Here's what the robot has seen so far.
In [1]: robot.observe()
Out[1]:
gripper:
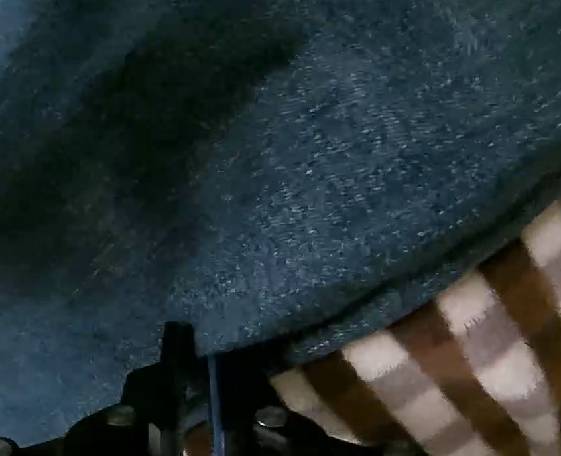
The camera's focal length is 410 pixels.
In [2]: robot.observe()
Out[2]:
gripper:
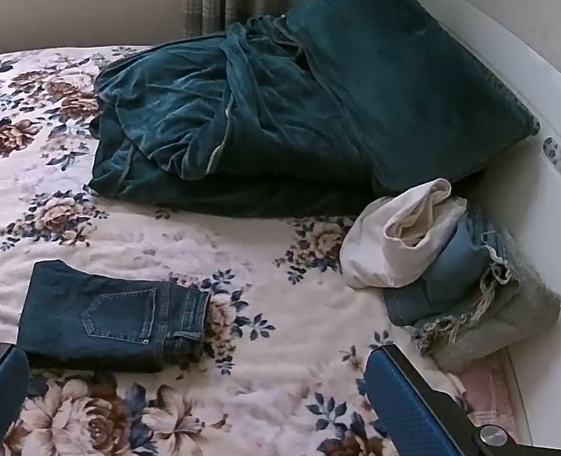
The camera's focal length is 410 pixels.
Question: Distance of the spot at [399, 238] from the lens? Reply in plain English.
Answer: Looks like 753 millimeters.

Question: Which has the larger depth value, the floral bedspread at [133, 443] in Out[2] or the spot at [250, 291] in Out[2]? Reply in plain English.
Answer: The spot at [250, 291] in Out[2] is the more distant one.

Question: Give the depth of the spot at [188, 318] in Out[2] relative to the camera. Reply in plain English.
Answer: It's 641 millimeters away.

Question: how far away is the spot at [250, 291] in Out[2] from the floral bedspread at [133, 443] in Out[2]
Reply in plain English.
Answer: 344 millimeters

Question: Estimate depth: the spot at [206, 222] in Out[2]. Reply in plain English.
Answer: Estimated at 839 millimeters.

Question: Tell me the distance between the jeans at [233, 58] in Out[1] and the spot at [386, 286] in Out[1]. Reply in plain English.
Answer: Best guess: 64 millimeters.

